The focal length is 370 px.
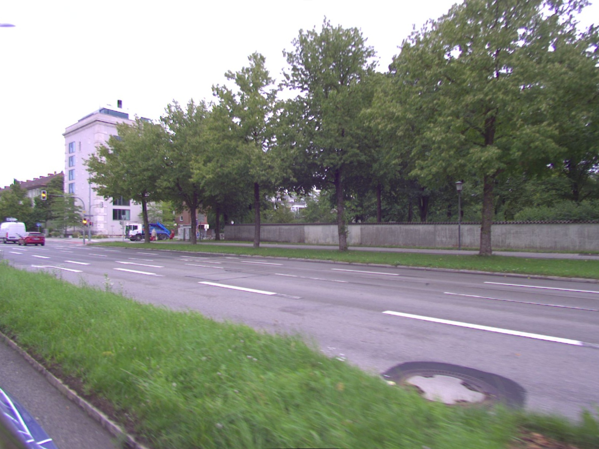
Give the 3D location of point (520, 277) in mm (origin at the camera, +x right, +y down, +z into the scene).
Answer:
(7767, 1827, 12937)

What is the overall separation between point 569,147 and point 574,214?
1422 centimetres

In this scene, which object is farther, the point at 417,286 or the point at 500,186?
the point at 500,186

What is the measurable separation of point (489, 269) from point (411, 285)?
18.3ft

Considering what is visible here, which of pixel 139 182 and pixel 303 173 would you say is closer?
pixel 303 173

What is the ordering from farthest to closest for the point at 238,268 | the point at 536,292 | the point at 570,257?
the point at 570,257 > the point at 238,268 > the point at 536,292

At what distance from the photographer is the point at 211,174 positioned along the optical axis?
2410 centimetres

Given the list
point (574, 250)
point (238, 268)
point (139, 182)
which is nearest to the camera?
point (238, 268)

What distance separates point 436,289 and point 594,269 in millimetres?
7270

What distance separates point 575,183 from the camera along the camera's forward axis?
40.6 metres

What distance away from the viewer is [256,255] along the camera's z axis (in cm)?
2320

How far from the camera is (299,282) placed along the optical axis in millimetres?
10906

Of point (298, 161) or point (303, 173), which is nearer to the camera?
point (298, 161)

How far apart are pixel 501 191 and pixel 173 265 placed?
3776 centimetres

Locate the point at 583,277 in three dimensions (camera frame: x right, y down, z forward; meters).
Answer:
(9.29, 1.67, 11.97)

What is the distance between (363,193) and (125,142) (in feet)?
81.4

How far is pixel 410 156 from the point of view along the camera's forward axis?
62.8 feet

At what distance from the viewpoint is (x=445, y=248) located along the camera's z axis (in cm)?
2394

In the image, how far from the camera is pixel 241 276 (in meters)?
12.4

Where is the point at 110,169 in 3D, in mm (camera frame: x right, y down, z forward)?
(-17079, -4850, 34313)

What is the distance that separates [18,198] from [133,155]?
50269 millimetres

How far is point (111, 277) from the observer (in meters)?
11.8

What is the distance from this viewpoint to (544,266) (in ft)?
45.7
